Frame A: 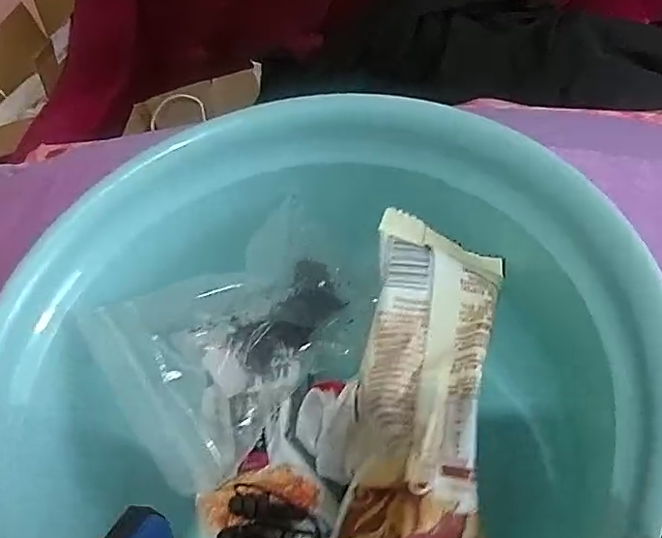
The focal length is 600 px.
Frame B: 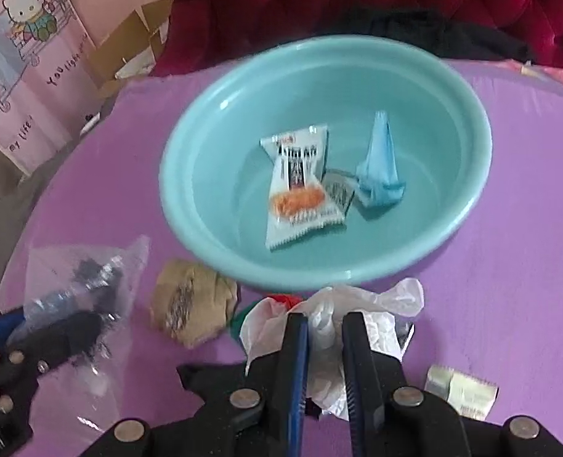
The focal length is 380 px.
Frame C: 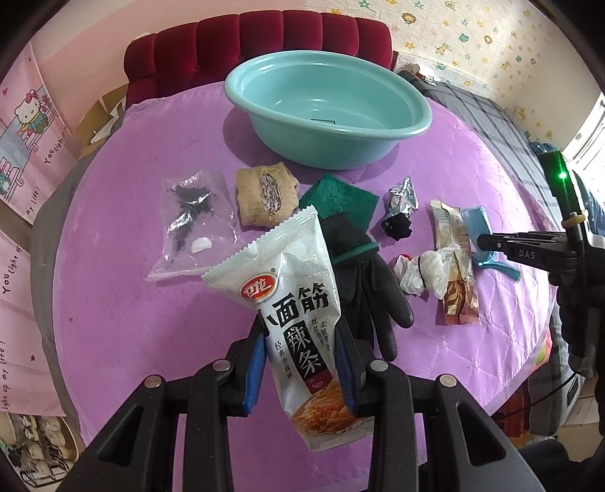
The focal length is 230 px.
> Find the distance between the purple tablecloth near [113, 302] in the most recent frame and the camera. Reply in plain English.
Depth: 19.5 centimetres.
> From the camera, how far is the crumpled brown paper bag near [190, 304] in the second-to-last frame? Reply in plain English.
Estimated at 30.3 centimetres.
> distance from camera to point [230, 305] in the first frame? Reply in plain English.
29.7 centimetres, roughly.
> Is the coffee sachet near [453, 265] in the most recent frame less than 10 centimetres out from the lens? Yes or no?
No
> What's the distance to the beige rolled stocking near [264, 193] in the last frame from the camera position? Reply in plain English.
About 21.6 centimetres.
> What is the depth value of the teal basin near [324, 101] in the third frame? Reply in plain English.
That's 33.9 centimetres.
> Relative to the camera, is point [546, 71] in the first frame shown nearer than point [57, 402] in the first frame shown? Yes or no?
No
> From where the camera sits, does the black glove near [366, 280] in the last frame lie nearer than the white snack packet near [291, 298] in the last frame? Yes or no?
No
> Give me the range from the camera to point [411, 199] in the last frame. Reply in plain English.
Maybe 25.1 centimetres.
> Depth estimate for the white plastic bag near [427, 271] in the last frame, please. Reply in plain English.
Somewhere near 20.0 centimetres.
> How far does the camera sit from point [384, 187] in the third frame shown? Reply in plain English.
It's 27.9 centimetres away.
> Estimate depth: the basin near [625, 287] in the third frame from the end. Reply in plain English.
That's 18.0 centimetres.
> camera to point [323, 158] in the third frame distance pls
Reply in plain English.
Depth: 24.5 centimetres.
